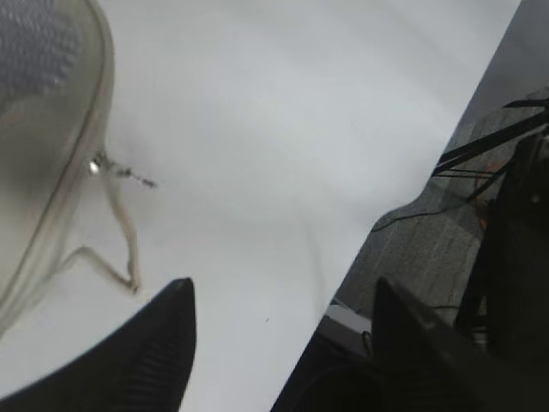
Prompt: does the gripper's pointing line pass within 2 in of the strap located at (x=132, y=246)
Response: Nope

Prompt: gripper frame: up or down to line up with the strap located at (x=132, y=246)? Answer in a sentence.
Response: For pointing at the strap located at (x=132, y=246), the required vertical shift in the gripper frame is down.

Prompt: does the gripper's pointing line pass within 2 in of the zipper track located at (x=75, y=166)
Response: Nope

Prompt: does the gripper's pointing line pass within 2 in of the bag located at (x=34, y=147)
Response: Nope

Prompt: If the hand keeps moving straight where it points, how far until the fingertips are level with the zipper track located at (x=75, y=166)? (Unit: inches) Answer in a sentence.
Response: The axial distance from the jaws to the zipper track located at (x=75, y=166) is 1.8 in.

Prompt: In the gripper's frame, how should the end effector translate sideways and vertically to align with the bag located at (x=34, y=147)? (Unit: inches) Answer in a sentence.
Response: To center the bag located at (x=34, y=147) on the tool axis, the gripper moves 3.4 in left and 1.5 in up.

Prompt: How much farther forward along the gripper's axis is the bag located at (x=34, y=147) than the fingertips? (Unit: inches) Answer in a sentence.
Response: The bag located at (x=34, y=147) lies ahead of the gripper tips, along the gripper axis, by 1.8 in.

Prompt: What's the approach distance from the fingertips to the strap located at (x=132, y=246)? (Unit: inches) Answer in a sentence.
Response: The axial distance from the jaws to the strap located at (x=132, y=246) is 6.1 in.

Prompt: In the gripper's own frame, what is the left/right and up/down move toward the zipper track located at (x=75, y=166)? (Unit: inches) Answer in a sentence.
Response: The alignment correction needed for the zipper track located at (x=75, y=166) in the gripper frame is 2.9 in left and 1.2 in up.

